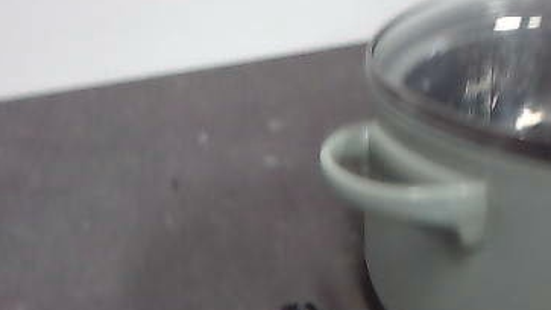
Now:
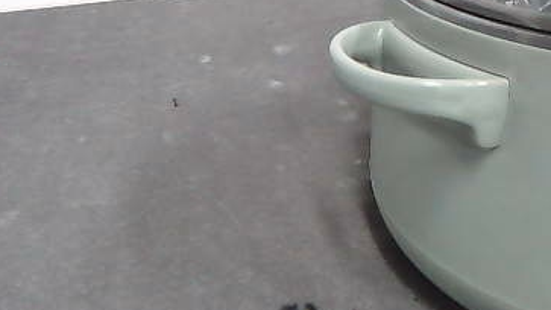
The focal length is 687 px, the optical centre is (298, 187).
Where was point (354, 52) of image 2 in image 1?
[343, 156]
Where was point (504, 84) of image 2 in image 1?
[483, 189]
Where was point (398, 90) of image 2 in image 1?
[385, 200]
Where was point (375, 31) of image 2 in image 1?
[362, 133]
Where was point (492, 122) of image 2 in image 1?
[474, 225]
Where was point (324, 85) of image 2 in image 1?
[318, 161]
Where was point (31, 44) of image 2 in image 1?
[33, 130]
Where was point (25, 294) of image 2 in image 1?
out of view
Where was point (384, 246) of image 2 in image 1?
out of view
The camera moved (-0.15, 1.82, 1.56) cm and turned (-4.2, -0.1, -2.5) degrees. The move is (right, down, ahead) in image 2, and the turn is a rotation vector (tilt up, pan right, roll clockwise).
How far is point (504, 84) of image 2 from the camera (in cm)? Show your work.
Same point in image 1: (483, 189)
Lens distortion: small
Corrected for the turn = (483, 189) rotated by (4.2, 0.1, 2.5) degrees = (486, 147)
Shift in y = 147 - 84 = 63 px
Pixels from centre = 147 - 187 = -40 px
Depth = (focal length * move down - pixels from centre * move ahead) / shift = (687 * 1.82 - (-40) * 1.56) / 63 = (1250.34 - (-62.4)) / 63 = 1312.74 / 63 = 20.8 cm
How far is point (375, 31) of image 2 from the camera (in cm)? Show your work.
Same point in image 1: (362, 133)
Lens distortion: small
Corrected for the turn = (362, 133) rotated by (4.2, 0.1, 2.5) degrees = (367, 85)
Shift in y = 85 - 31 = 54 px
Pixels from centre = 85 - 187 = -102 px
Depth = (focal length * move down - pixels from centre * move ahead) / shift = (687 * 1.82 - (-102) * 1.56) / 54 = (1250.34 - (-159.12)) / 54 = 1409.46 / 54 = 26.1 cm
